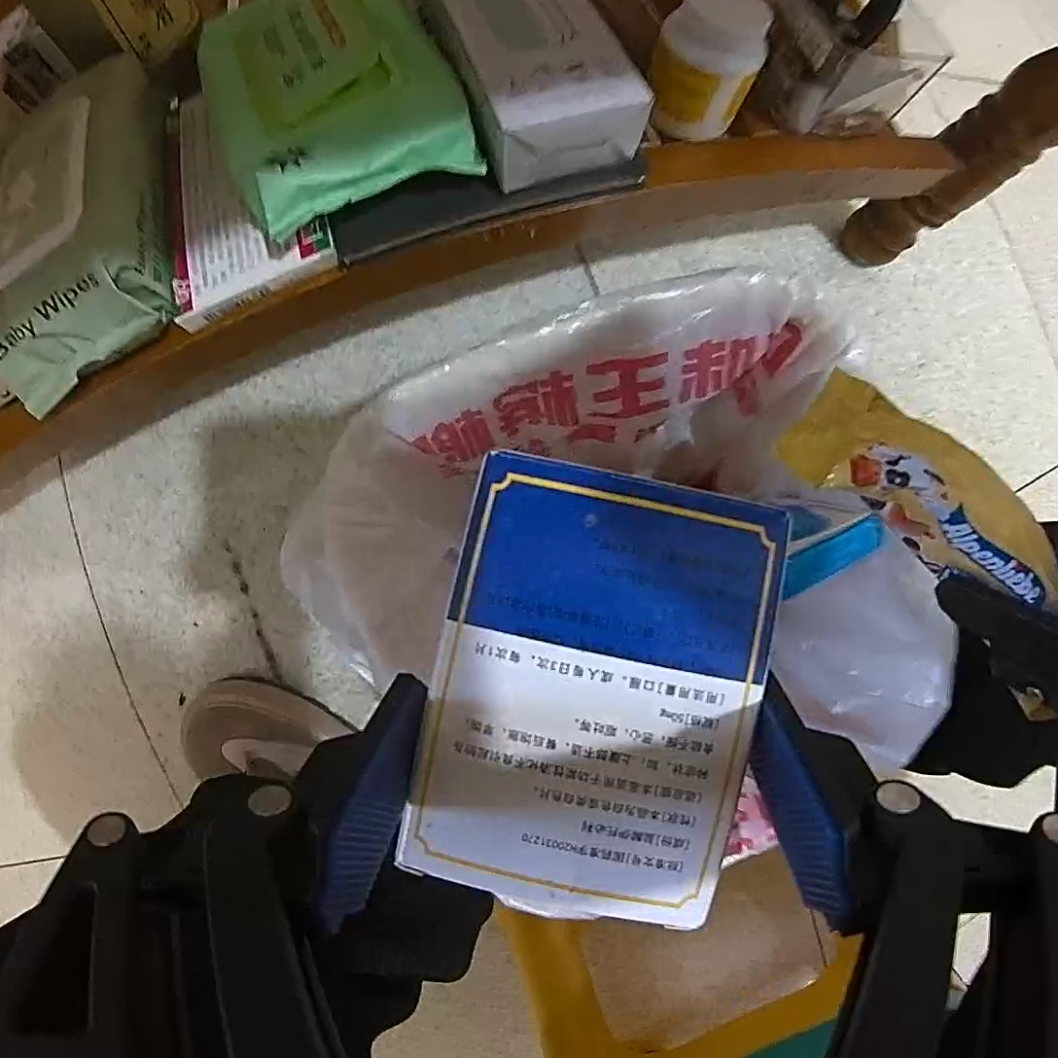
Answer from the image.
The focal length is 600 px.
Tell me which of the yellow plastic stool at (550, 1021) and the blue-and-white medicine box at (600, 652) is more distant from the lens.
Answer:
The yellow plastic stool.
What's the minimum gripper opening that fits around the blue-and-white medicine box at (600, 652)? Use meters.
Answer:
0.059 meters.
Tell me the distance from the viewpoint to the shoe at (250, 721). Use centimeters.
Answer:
35.1 centimeters.
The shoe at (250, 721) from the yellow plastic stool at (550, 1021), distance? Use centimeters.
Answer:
28.5 centimeters.
